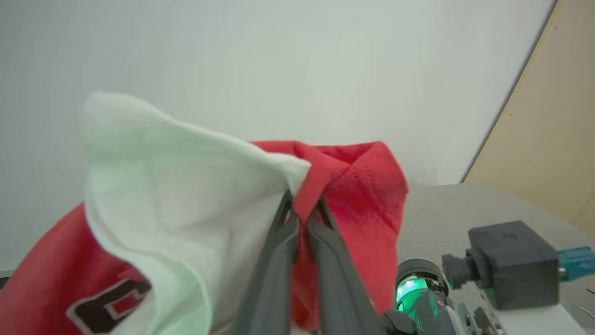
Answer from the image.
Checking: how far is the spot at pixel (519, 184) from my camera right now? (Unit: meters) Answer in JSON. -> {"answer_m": 1.26}
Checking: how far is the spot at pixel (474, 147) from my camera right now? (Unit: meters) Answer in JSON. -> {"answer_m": 1.44}
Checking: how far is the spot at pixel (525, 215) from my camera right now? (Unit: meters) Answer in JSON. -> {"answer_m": 0.74}
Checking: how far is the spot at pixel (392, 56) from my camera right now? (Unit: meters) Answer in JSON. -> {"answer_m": 0.79}
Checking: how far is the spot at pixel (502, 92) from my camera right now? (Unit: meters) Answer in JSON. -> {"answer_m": 1.30}
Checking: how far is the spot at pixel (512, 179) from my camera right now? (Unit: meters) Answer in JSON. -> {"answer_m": 1.29}
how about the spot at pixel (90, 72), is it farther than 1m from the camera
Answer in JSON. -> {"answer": false}
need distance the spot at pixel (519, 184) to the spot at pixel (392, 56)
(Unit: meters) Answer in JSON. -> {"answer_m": 1.16}
